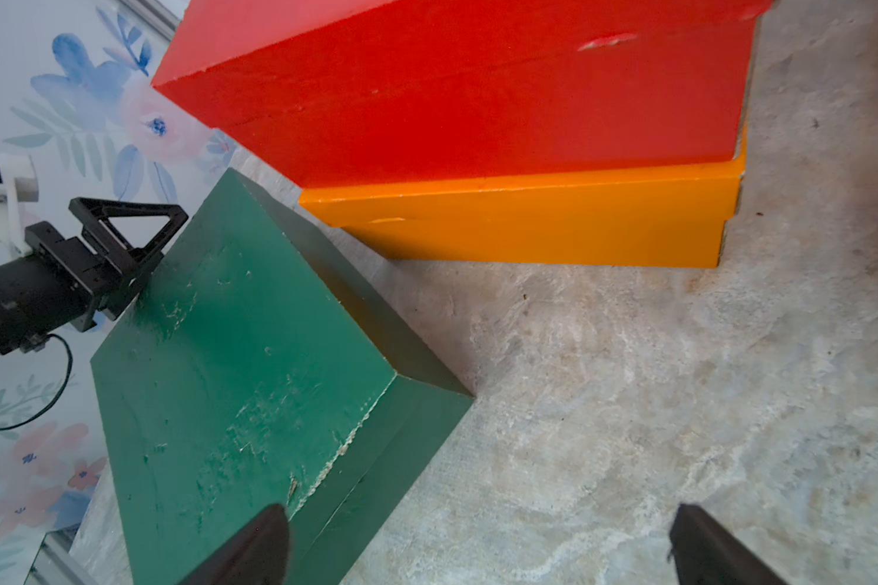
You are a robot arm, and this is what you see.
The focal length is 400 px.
If the image centre were the origin and the x-axis pointed right, would the orange shoebox at pixel (624, 216)'s x value be negative or positive?
Answer:
positive
Would shifting the gripper slightly leftward, as seen by the camera, bring it nearer to the red shoebox at pixel (377, 63)?
Answer:
yes
Dragging the mouse pointer from the red shoebox at pixel (377, 63) to the orange shoebox at pixel (624, 216) in this image, which way would it move, left or right?
Answer:
right
